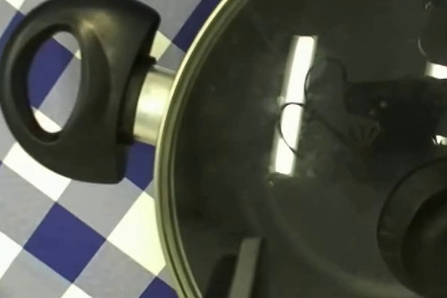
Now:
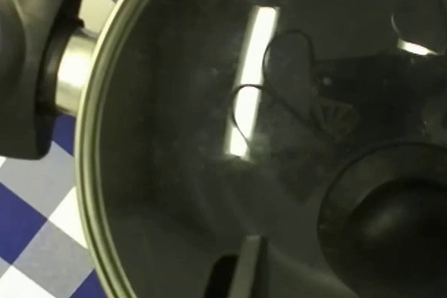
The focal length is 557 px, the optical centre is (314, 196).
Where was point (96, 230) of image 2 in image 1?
[172, 245]
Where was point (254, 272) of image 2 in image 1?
on the gripper
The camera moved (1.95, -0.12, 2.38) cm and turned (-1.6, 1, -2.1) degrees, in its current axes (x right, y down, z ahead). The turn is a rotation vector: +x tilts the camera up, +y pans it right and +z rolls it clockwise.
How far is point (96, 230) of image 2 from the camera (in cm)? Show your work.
Same point in image 1: (172, 245)
Lens distortion: small
Corrected for the turn = (172, 245) rotated by (1.6, -1, 2.1) degrees = (160, 224)
Disparity in x = 160 - 96 = 64 px
Pixels from centre = 160 - 314 = -154 px
Depth = (focal length * move right - pixels from centre * move ahead) / disparity = (557 * 1.95 - (-154) * 2.38) / 64 = (1086.15 - (-366.52)) / 64 = 1452.67 / 64 = 22.7 cm
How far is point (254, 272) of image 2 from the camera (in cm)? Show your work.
Same point in image 1: it moves with the camera, so can't triangulate
Depth by eye ~ 13.5 cm
